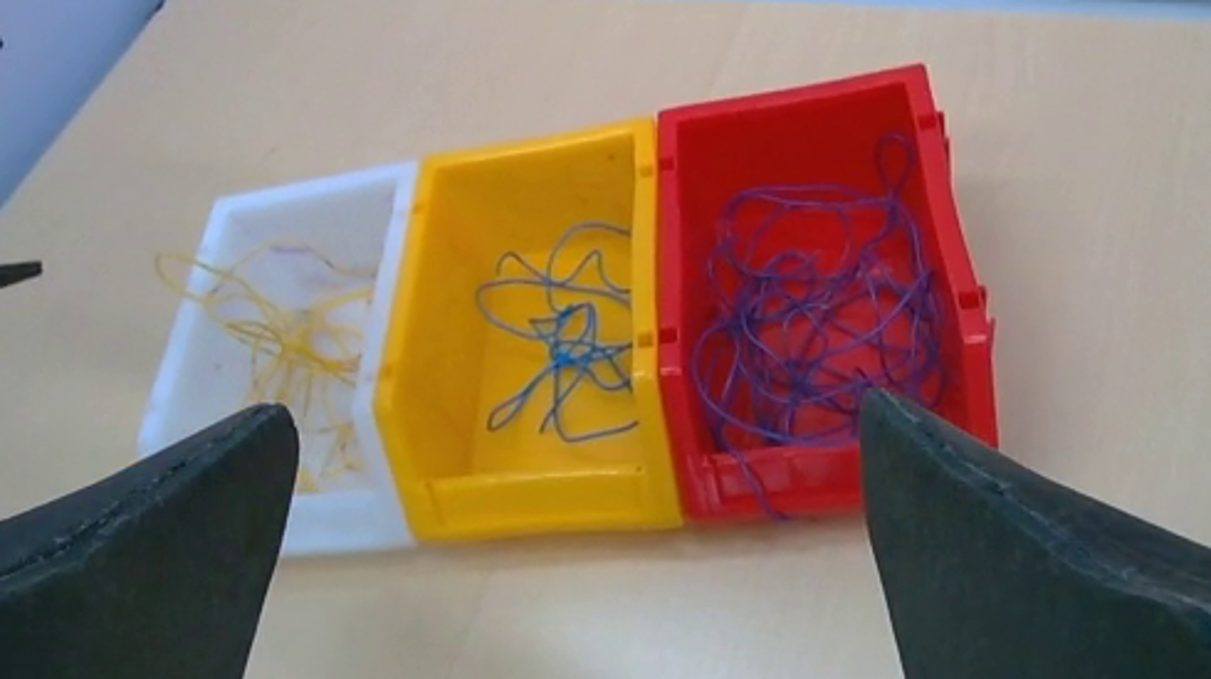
1. Give me a length estimate for the yellow bin located at column 473, row 480.
A) 180 millimetres
B) 118 millimetres
A)
